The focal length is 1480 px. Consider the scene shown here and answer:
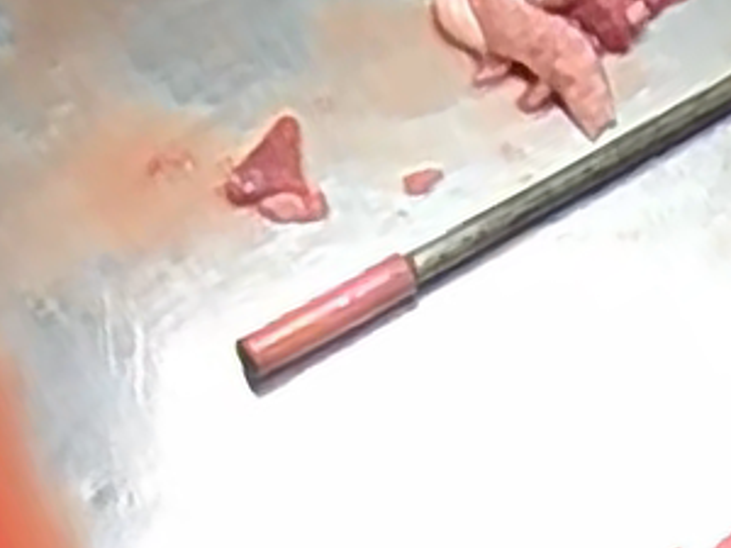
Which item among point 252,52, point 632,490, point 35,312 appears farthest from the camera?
point 252,52

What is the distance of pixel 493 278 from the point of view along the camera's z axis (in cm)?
57.5

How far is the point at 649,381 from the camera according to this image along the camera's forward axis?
0.55 metres

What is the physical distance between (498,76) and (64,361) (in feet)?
0.70

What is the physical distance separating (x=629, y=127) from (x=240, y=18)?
0.18 meters

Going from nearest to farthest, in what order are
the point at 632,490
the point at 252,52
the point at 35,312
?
1. the point at 632,490
2. the point at 35,312
3. the point at 252,52

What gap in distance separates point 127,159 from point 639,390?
231mm

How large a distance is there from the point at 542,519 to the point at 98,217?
219 millimetres

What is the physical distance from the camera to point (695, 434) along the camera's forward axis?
53.1 centimetres

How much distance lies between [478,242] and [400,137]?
7.0 cm

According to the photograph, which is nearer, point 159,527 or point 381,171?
point 159,527

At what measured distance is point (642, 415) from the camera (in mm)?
538

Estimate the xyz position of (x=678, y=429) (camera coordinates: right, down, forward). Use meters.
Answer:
(0.114, 0.056, 0.533)

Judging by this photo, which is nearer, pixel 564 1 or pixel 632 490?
pixel 632 490

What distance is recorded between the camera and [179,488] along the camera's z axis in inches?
21.33

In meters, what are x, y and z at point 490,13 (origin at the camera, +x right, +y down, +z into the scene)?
(0.053, -0.109, 0.636)

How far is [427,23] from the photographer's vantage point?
2.146 ft

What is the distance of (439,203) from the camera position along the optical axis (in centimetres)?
60.5

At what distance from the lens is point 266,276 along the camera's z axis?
59.3 cm

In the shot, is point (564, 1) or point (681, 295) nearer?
point (681, 295)

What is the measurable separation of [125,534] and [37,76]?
0.726 ft

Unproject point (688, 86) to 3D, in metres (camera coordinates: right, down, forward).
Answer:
(0.133, -0.077, 0.614)

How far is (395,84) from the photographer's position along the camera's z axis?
0.64 metres
